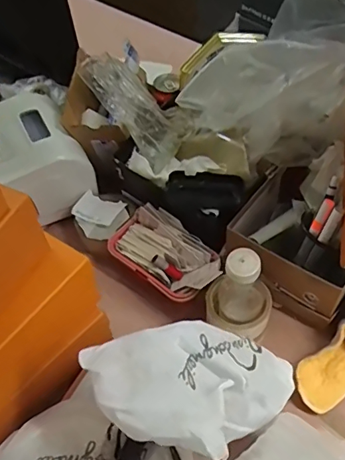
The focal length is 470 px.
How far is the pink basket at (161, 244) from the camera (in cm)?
70.6
